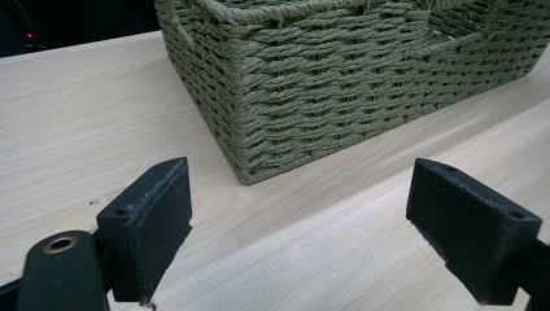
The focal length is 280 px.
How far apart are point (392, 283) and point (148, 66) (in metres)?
0.35

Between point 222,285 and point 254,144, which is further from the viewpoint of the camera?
point 254,144

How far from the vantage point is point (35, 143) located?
253 millimetres

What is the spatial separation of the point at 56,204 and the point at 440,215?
0.25 m

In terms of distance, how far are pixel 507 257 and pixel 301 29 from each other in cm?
14.4

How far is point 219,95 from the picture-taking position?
199mm

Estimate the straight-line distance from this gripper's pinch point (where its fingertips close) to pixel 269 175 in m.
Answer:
0.11

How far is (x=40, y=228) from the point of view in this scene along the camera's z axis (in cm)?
19.3

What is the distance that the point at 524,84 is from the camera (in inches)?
12.95

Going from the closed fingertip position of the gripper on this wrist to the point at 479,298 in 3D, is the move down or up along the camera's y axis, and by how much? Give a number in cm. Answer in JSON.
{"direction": "down", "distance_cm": 3.1}

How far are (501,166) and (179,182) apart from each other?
0.27 metres

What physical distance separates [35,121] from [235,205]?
0.752 feet

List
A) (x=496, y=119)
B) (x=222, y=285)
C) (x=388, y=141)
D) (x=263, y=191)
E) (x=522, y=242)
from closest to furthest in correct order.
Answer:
(x=522, y=242), (x=222, y=285), (x=263, y=191), (x=388, y=141), (x=496, y=119)

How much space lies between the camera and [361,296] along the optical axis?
16.4 cm

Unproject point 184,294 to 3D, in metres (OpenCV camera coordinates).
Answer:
(-0.053, 0.082, 0.164)

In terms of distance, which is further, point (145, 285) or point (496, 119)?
point (496, 119)

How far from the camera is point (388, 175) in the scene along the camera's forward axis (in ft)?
0.75

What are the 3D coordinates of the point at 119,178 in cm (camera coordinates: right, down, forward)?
(-12.5, 1.8, 22.6)

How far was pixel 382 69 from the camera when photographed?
0.705 feet

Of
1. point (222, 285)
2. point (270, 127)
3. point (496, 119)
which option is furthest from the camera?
point (496, 119)

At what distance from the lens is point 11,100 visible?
30.0 cm

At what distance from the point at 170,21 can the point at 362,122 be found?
0.22 metres

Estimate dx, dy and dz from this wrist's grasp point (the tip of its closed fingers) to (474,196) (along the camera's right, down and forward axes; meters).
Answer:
(0.044, 0.003, -0.039)

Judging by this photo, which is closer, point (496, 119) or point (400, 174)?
point (400, 174)

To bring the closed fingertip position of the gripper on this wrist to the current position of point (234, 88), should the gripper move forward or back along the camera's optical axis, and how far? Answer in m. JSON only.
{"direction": "forward", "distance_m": 0.057}

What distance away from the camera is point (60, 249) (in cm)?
6.1

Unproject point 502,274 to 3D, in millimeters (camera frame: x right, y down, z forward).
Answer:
(57, 30, 70)
